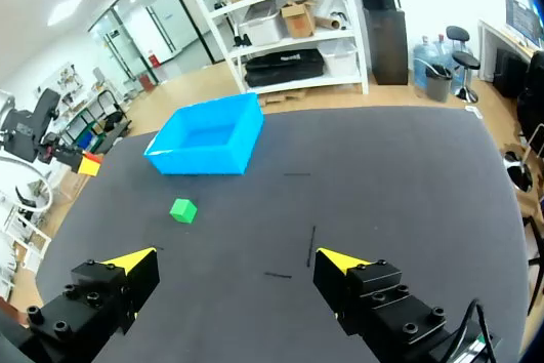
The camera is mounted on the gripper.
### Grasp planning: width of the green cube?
That'd be about 4.5 centimetres.

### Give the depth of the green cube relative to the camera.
The green cube sits about 35.3 centimetres away.

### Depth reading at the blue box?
I'd say 39.4 centimetres.

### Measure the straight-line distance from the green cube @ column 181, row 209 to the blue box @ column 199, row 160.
roughly 9.8 centimetres

